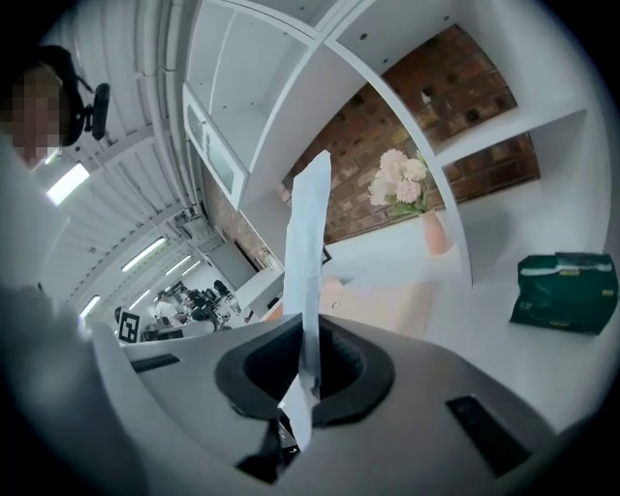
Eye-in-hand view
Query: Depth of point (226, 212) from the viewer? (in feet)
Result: 6.7 ft or so.
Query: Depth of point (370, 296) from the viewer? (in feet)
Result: 1.3 ft or so.
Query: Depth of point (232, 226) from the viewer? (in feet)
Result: 7.3 ft or so.
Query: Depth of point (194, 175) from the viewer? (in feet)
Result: 5.9 ft or so.
